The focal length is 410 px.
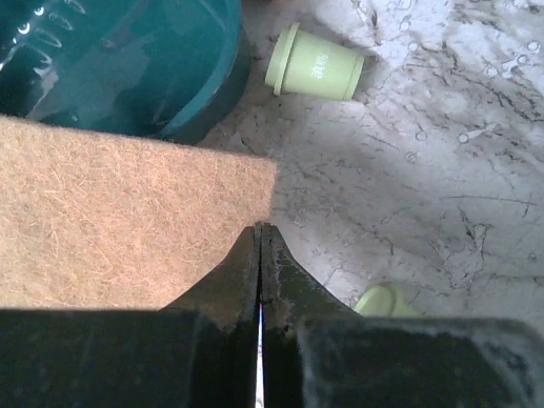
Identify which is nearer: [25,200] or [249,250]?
[249,250]

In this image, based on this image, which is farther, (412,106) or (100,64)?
(100,64)

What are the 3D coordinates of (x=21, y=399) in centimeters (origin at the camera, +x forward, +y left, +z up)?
(3.0, 1.8, -1.4)

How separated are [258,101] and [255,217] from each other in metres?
0.103

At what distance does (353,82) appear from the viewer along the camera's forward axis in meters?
0.196

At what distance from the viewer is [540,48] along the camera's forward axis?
0.199m

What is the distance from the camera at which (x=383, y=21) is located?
8.43 inches

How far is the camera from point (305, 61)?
0.629 feet

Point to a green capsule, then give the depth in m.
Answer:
(316, 63), 0.192 m

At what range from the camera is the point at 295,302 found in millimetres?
82

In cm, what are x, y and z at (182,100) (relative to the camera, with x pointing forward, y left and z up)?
(23.6, 5.2, 6.0)

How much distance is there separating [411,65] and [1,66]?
255 mm

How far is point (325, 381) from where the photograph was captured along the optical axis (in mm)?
31

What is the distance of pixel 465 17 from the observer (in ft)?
0.674

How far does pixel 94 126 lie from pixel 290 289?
0.206 meters

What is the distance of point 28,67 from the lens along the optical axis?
259 millimetres

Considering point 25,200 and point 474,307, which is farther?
point 474,307

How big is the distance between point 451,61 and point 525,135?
2.02 inches
